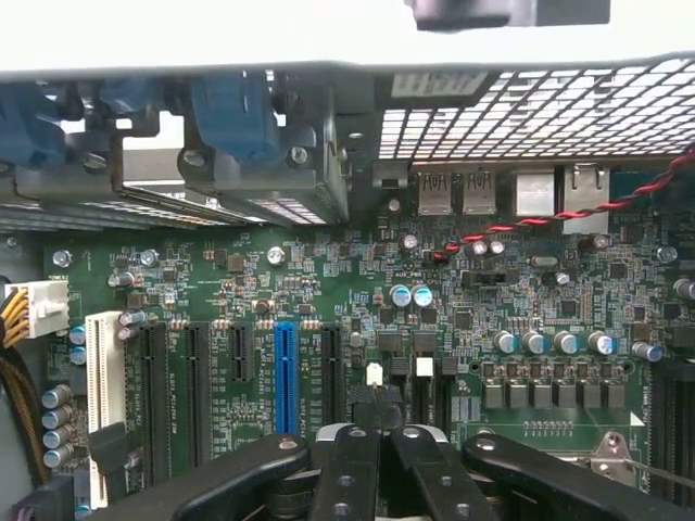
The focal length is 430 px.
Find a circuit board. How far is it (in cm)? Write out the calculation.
Position in the image: (211, 292)
Opposite edges: (126, 355), (660, 330)
Size in pixels = √((660 − 126)² + (355 − 330)²) = 535 px
Real size ≈ 24.3 cm
Depth = focal length × real size / size in pixels = 430 × 24.3 / 535 = 19.5 cm
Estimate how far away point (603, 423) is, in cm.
19.0
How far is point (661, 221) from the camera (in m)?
0.187
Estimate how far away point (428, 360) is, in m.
0.173
